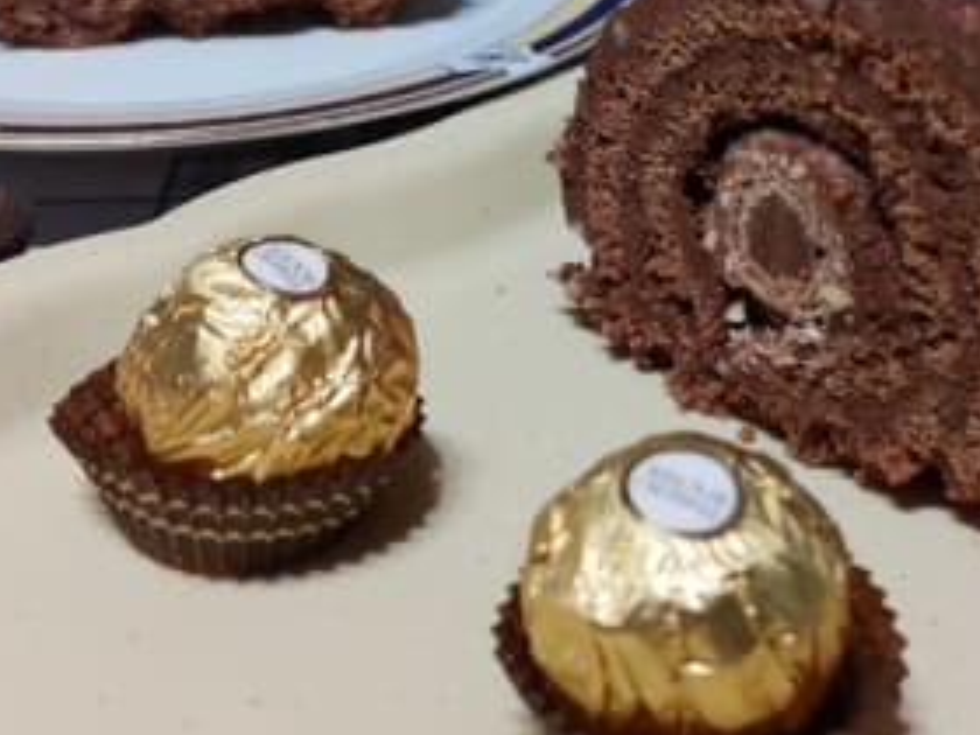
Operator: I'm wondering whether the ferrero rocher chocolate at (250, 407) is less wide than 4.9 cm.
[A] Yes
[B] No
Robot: A
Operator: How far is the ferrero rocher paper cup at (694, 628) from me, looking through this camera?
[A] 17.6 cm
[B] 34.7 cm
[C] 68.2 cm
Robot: B
